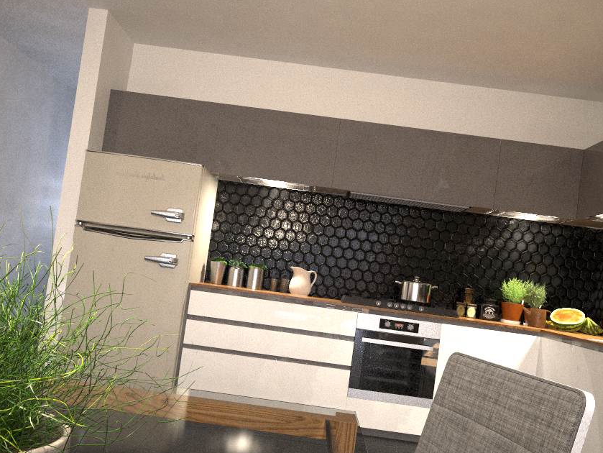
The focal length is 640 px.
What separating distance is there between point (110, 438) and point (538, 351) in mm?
3861

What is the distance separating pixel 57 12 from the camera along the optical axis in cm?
478

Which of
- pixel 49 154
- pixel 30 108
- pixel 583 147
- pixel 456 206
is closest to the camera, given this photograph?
pixel 456 206

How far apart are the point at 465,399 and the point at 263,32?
3888 millimetres

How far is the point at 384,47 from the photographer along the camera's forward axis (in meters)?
4.59

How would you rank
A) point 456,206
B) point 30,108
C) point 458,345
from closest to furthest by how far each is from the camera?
point 458,345
point 456,206
point 30,108

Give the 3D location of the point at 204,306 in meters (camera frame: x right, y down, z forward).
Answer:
(-0.68, 0.56, 4.43)

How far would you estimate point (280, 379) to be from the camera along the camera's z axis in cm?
438

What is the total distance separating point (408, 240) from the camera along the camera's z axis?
503 cm

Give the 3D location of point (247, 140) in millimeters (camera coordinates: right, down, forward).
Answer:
(-402, -640, 4781)

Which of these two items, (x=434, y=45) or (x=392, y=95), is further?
(x=392, y=95)

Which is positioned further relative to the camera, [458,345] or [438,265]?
[438,265]

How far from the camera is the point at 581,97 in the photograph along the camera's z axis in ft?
16.6

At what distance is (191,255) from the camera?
4.44 meters

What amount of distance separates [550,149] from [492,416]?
405 cm

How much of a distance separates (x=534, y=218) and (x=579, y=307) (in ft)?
2.62

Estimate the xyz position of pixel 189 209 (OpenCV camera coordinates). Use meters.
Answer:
(-0.77, -0.12, 4.40)

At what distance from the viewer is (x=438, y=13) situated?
392 cm

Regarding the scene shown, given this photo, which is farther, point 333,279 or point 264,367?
point 333,279

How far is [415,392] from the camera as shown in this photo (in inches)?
171

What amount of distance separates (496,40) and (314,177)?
1551 mm

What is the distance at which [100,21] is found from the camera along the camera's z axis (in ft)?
15.1

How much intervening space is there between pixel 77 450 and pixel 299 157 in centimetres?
390
